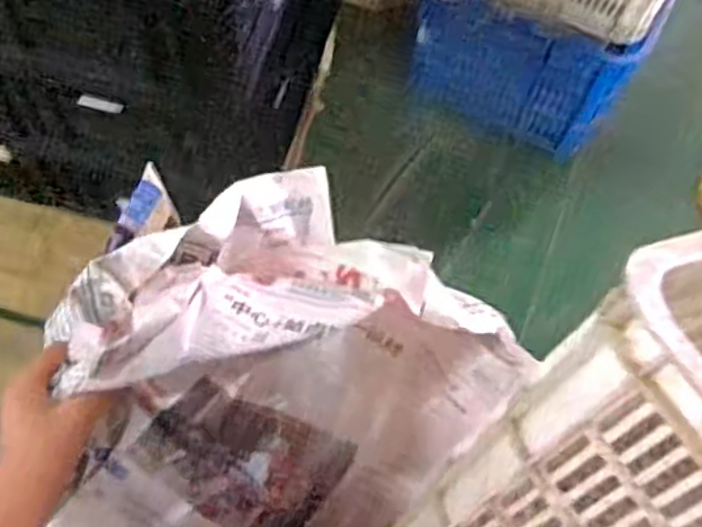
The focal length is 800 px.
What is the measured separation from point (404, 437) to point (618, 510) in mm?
274

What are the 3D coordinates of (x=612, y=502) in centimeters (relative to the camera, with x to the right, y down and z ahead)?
(13.8, 12.7, 42.6)

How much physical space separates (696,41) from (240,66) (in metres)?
1.986

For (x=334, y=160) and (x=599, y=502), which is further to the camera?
(x=334, y=160)

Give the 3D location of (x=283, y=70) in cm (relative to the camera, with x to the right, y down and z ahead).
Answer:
(-10.6, -30.0, 125.4)

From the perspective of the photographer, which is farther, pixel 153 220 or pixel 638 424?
pixel 153 220

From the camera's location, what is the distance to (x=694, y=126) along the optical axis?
265.5 cm

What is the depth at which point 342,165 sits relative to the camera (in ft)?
5.767

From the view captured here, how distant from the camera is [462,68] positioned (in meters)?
1.619

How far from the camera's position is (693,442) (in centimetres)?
38.4

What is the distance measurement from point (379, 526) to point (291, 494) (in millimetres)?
139

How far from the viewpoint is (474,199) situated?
1.710 m

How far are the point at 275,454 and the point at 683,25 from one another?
96.82 inches

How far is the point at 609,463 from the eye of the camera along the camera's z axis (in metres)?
0.423

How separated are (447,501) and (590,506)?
0.114 m

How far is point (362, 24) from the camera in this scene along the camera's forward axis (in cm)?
177.3

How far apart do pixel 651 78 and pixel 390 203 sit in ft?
4.603

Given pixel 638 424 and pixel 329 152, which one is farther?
pixel 329 152

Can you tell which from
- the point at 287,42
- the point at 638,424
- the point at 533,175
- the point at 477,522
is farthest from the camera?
the point at 533,175

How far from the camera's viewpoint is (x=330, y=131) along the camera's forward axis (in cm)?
184.2

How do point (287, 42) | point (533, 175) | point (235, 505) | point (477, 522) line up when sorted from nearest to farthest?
point (477, 522) < point (235, 505) < point (287, 42) < point (533, 175)

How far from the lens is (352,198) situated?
69.75 inches

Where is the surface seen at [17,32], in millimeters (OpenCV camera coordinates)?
(-433, -300, 1024)
